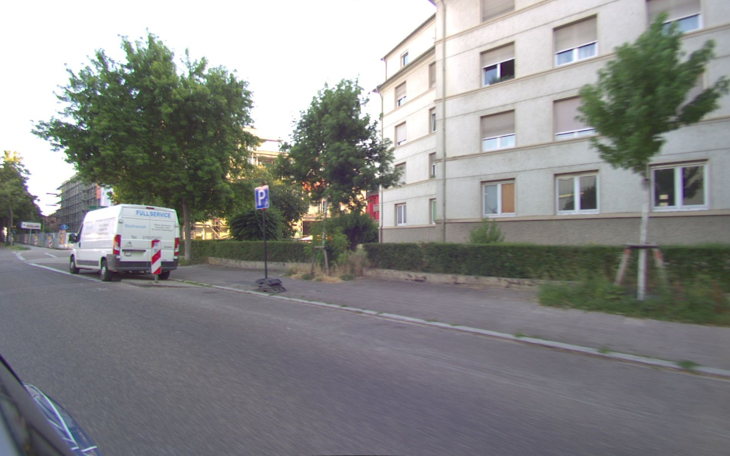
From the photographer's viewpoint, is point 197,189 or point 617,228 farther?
point 197,189

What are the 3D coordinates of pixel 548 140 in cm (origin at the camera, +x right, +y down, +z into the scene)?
(793, -350, 1591)

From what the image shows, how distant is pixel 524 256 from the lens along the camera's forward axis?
31.9 ft

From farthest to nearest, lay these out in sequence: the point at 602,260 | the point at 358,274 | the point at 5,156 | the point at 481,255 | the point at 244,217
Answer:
the point at 5,156, the point at 244,217, the point at 358,274, the point at 481,255, the point at 602,260

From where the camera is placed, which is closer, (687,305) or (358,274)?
(687,305)

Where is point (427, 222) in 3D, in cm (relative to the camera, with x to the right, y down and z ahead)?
(463, -25, 2578)

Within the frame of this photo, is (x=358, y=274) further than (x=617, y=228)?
No

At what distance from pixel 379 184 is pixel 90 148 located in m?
13.2

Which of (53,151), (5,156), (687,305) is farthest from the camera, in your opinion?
(5,156)

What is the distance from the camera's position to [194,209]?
20.6 metres

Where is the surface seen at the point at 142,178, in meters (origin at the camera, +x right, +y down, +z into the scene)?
(-10.37, -2.22, 18.17)

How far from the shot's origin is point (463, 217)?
1833 cm

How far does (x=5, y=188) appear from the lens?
66.3 metres

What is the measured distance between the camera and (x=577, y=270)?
9041 mm

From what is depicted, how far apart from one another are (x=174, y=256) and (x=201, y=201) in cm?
825

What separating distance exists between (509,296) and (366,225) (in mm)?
8739

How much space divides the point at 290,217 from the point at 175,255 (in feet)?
83.4

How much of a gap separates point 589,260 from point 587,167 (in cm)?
776

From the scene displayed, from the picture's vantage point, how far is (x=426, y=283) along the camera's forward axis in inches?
452

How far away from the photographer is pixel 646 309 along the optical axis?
22.5 ft

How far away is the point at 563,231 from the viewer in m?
15.4

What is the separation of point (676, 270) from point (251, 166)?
19692 millimetres

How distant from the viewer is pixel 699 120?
279 inches
